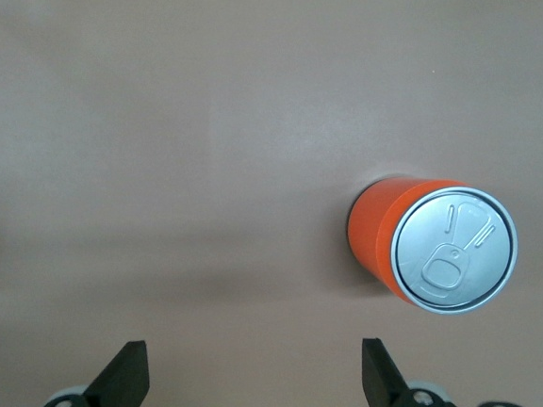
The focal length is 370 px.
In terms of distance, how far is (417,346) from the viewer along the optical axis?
67.4 cm

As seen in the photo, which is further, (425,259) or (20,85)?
(20,85)

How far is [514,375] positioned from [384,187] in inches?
18.73

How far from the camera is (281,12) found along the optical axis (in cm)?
61.7

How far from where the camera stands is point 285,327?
0.669 metres

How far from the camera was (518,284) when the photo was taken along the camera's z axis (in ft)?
2.179

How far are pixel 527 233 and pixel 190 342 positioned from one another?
25.72 inches

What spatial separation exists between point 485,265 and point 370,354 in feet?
1.302

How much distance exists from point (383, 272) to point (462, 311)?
4.30 inches

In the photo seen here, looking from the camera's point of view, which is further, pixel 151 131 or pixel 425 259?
pixel 151 131

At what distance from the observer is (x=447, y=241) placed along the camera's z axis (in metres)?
0.448

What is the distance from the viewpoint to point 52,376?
674 mm

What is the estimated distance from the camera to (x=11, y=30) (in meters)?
0.617

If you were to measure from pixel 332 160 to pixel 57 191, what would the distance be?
0.483 m

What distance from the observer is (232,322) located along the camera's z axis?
667mm

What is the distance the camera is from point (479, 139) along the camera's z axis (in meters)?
0.639

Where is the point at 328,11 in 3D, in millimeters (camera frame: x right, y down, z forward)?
(96, -324, 618)

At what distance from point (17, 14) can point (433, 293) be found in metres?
0.774

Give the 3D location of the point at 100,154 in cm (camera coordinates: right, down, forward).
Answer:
(-29.6, -8.4, 63.7)

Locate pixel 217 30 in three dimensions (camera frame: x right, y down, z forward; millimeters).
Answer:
(-91, -291, 619)
